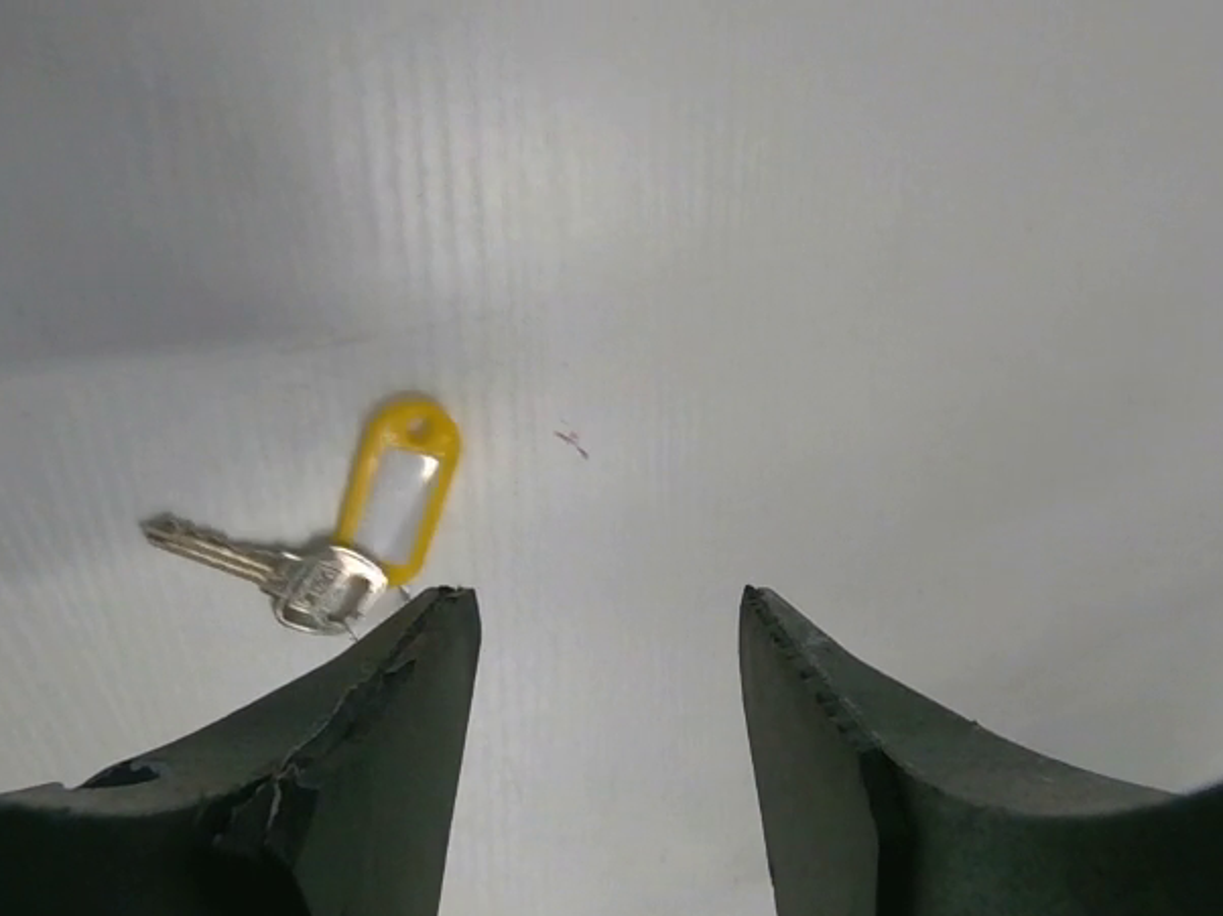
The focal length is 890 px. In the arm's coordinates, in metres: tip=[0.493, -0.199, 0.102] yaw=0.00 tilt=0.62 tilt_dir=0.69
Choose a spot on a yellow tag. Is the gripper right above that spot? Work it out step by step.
Yellow tag: pixel (407, 455)
Spot straight below the gripper: (449, 434)
Error right in the picture ~ -0.011 m
Error up in the picture ~ -0.004 m
Picture right, in the arm's axes = (cos(yaw), sin(yaw)) = (cos(0.00), sin(0.00)) = (1.000, 0.000)
Picture up, in the arm's axes = (-sin(yaw), cos(yaw)) = (0.000, 1.000)
Move = error right * picture right + error up * picture up = -0.011 * (1.000, 0.000) + (-0.004) * (0.000, 1.000) = (-0.011, -0.004) m
Target = tip + move = (0.493, -0.199) + (-0.011, -0.004) = (0.482, -0.203) m
Length of the move = sqrt((-0.011)**2 + (-0.004)**2) = 0.012 m
Lined up (within 0.02 m)? 0.012 < 0.02, so yes
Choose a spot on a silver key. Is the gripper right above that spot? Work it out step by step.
Silver key: pixel (324, 583)
Spot straight below the gripper: (449, 434)
Error right in the picture ~ -0.034 m
Error up in the picture ~ -0.033 m
Picture right, in the arm's axes = (cos(yaw), sin(yaw)) = (cos(0.00), sin(0.00)) = (1.000, 0.000)
Picture up, in the arm's axes = (-sin(yaw), cos(yaw)) = (0.000, 1.000)
Move = error right * picture right + error up * picture up = -0.034 * (1.000, 0.000) + (-0.033) * (0.000, 1.000) = (-0.034, -0.033) m
Target = tip + move = (0.493, -0.199) + (-0.034, -0.033) = (0.459, -0.232) m
Length of the move = sqrt((-0.034)**2 + (-0.033)**2) = 0.047 m
Lined up (within 0.02 m)? 0.047 >= 0.02, so no
